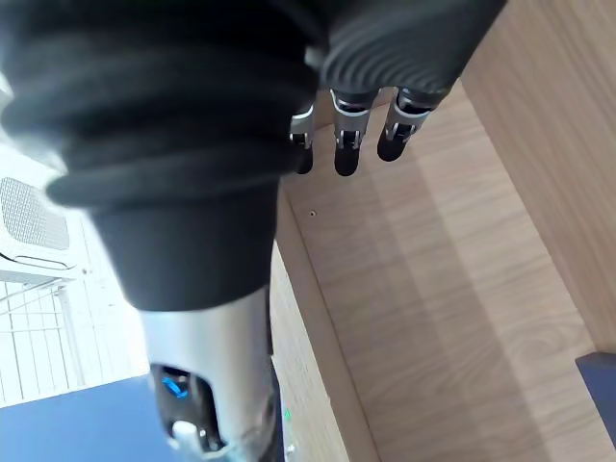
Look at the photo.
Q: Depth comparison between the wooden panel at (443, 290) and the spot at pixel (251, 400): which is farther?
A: wooden panel at (443, 290)
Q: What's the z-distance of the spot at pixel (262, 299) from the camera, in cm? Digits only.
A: 6.8
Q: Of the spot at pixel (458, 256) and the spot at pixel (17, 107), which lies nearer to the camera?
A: spot at pixel (17, 107)
